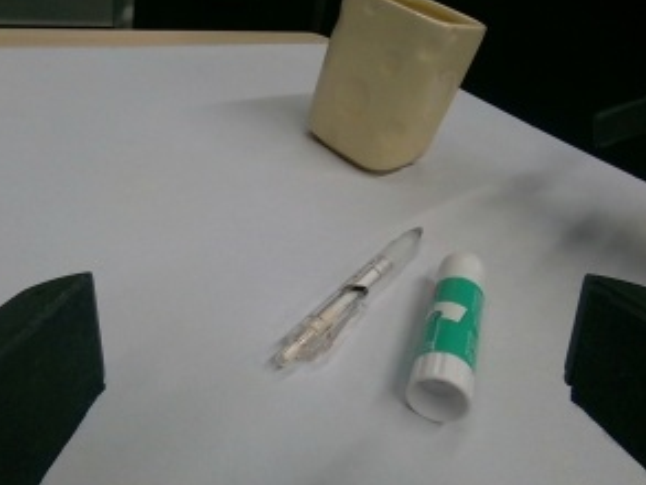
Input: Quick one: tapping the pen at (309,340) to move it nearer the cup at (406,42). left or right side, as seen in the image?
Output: Left.
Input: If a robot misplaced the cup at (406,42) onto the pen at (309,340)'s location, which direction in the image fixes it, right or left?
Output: Right.
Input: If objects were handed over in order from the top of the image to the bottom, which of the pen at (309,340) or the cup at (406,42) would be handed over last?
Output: The pen.
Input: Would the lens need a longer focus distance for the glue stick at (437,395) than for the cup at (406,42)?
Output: No.
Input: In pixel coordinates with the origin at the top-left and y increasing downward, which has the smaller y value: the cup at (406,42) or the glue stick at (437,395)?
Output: The cup.
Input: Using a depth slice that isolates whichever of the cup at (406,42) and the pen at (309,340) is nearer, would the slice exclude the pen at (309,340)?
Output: No.
